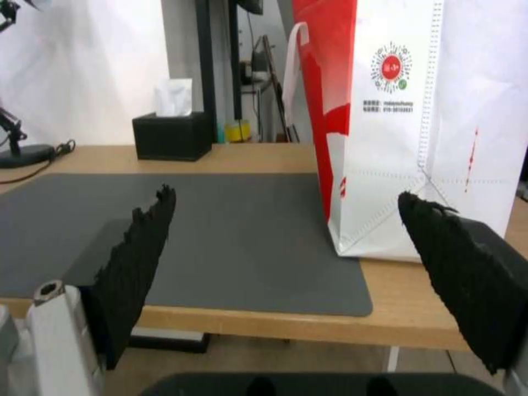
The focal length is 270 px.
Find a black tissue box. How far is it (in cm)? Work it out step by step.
Position in the image: (164, 138)
Edges: (134, 137), (212, 136)
Apparent size = sqrt((212 - 134)**2 + (137 - 136)**2) = 78 px
Real size ~ 23.2 cm
Distance = focal length * real size / apparent size = 270 * 23.2 / 78 = 80.3 cm
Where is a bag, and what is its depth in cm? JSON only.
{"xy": [415, 83], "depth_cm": 31.9}
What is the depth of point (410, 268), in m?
0.377
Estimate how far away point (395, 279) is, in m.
0.364
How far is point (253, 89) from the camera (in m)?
2.053
